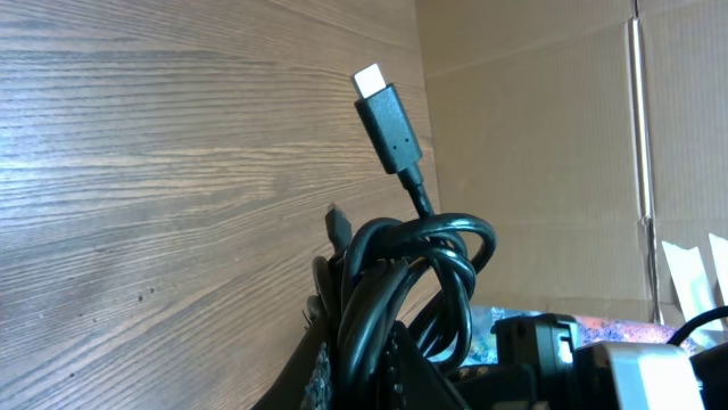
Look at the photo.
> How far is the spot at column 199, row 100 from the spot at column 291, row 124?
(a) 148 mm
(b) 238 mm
(a)
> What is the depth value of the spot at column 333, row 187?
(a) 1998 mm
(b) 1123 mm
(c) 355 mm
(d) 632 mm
(d)
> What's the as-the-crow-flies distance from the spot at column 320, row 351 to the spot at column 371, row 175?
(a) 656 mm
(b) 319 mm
(a)
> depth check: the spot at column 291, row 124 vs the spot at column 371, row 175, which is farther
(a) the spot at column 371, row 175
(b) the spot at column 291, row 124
(a)
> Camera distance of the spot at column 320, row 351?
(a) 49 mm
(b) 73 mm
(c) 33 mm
(b)
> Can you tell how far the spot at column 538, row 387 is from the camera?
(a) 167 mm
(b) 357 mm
(a)
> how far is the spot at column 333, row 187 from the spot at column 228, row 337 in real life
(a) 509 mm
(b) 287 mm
(b)
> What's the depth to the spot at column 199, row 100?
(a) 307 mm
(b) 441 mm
(b)
